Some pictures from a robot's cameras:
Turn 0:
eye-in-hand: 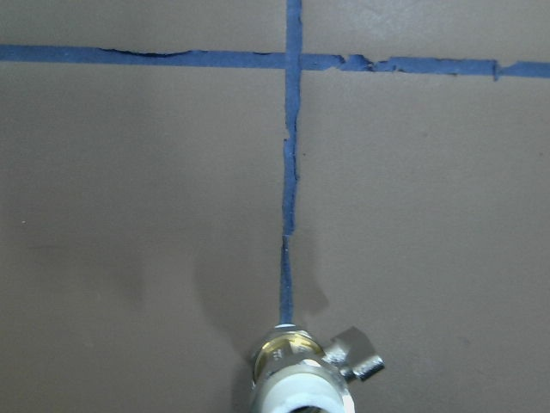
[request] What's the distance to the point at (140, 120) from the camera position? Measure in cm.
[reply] ~24 cm
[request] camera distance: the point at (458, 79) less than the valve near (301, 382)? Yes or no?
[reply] No
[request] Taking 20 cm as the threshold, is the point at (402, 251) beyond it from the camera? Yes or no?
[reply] Yes
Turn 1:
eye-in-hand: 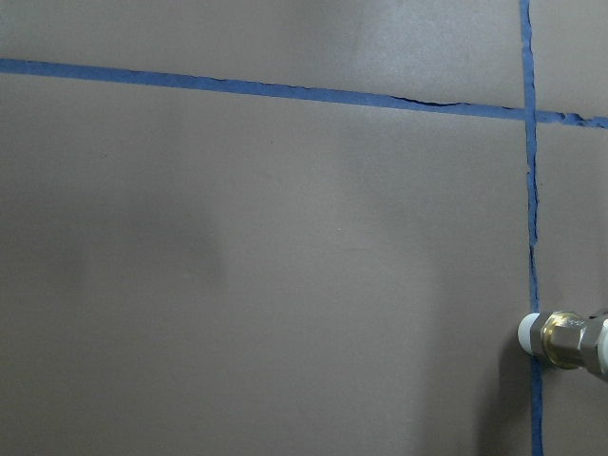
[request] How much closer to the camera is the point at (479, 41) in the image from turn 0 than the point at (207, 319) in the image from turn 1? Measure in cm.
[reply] 5 cm
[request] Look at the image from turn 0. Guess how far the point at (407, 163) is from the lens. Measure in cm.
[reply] ~24 cm
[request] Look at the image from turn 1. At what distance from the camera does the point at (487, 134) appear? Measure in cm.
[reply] ~35 cm
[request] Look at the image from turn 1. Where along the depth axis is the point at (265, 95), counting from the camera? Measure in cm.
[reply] ~32 cm
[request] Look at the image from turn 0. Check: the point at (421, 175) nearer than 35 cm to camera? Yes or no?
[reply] Yes
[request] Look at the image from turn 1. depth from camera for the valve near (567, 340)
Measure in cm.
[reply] ~28 cm
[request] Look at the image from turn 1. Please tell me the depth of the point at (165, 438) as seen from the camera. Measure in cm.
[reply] ~29 cm
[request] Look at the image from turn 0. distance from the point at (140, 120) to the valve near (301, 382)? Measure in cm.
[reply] ~17 cm
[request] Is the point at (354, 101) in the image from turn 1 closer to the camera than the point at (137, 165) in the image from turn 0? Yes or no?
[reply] No
